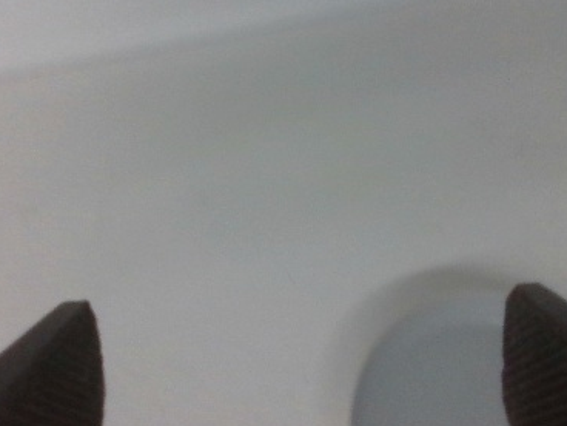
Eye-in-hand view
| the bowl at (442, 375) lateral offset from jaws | 9.2 centimetres right |
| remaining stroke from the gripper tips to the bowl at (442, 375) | 25.6 centimetres |
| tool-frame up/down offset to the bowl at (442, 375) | 20.2 centimetres down |
